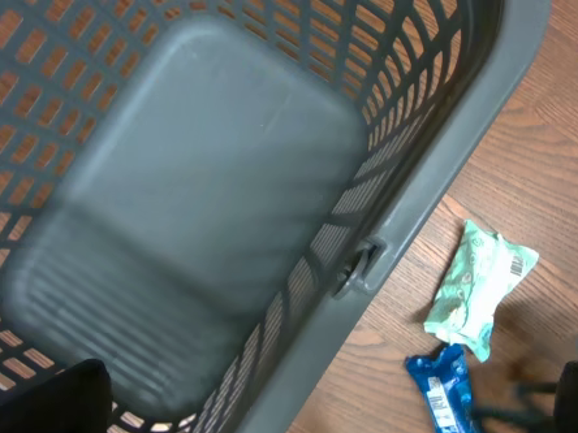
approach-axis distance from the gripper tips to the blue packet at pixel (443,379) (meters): 0.24
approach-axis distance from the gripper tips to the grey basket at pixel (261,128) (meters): 0.35
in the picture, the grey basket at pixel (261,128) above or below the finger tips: above
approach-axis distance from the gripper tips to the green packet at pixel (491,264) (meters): 0.28
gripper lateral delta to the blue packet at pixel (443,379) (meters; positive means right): 0.11
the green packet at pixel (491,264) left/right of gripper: right
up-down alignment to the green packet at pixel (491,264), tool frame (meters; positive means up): -0.13
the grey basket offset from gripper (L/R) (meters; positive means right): -0.07
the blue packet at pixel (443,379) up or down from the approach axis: down
